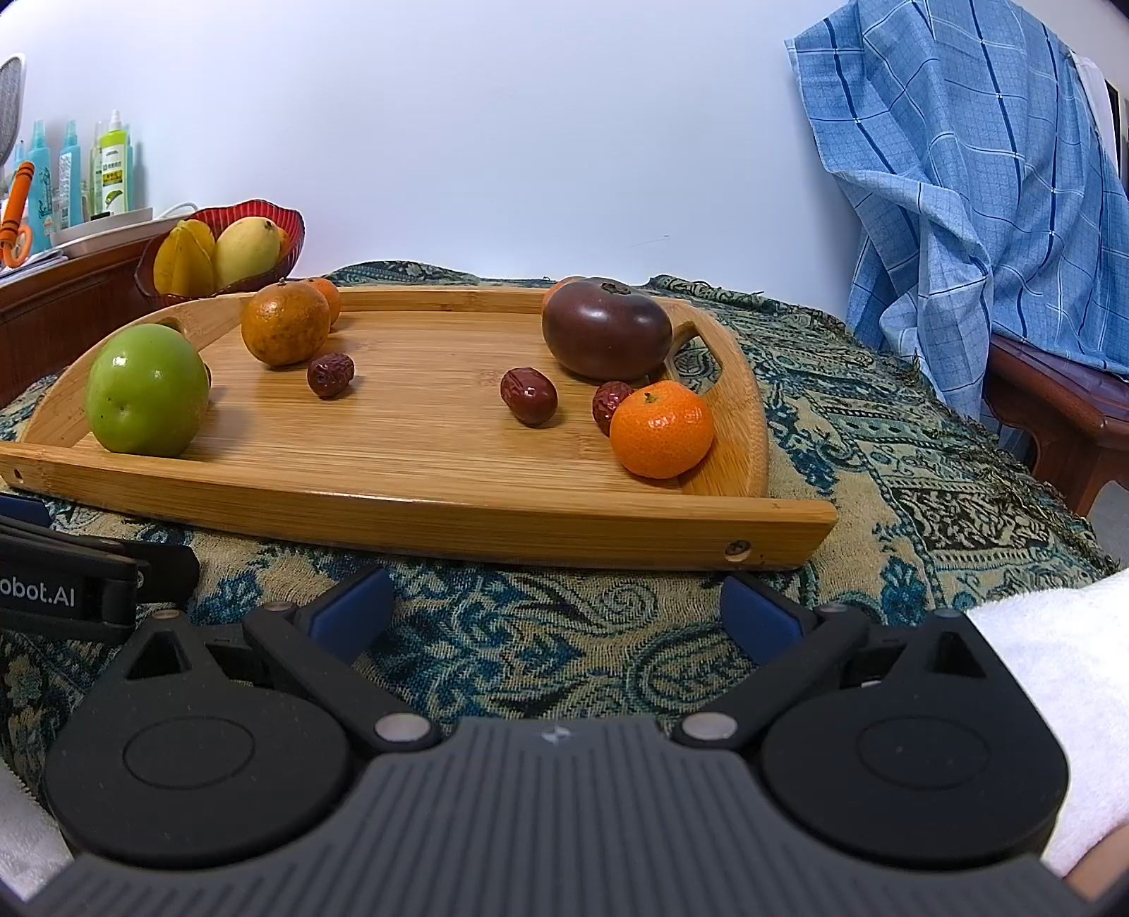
[request] To move the green apple onto the spot of the dark purple fruit at (527, 393) by the shortest path, which way does it go in the image, left or right?
[reply] right
[request] If the dark purple fruit at (527, 393) started tipping sideways toward the green apple, which side of the dark purple fruit at (527, 393), right or left as the camera sees it, would need a brace?
[reply] left
